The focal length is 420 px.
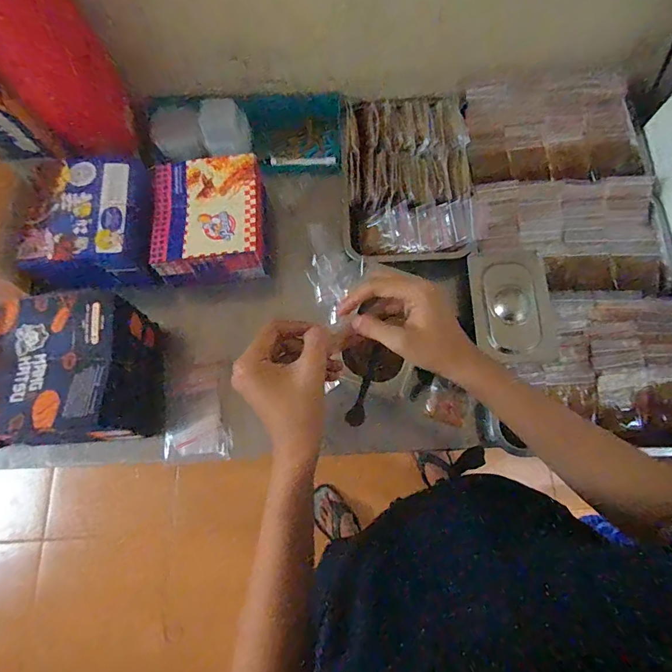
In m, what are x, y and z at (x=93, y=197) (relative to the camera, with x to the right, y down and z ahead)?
(-0.361, -0.208, 0.641)

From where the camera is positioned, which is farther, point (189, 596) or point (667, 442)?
point (189, 596)

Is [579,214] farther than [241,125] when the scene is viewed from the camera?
No

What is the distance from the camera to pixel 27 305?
22.97 inches

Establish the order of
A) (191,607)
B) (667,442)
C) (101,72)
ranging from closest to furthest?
(667,442) → (101,72) → (191,607)

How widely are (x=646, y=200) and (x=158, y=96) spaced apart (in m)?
0.814

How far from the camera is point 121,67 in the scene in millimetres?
653

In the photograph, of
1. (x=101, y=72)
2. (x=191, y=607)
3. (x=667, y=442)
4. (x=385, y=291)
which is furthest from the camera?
(x=191, y=607)

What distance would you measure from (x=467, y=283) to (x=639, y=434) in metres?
0.321

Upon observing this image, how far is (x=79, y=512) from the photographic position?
1.447m

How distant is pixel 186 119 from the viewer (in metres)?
0.723

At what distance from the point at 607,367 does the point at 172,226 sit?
0.680m

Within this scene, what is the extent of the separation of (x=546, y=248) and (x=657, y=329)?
0.192 metres

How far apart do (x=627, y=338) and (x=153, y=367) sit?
2.272 ft

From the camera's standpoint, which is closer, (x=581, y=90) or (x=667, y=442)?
(x=667, y=442)

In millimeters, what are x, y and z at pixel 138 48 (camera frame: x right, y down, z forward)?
(-302, -442, 644)

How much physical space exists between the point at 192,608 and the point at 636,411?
136.2cm

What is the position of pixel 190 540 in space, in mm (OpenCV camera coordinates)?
(-491, 689, 1500)

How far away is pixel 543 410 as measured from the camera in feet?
1.988

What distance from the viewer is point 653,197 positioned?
650 mm

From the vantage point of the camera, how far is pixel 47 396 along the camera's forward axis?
53.8cm

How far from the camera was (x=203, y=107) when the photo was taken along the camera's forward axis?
717 millimetres

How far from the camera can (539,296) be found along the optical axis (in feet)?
2.036
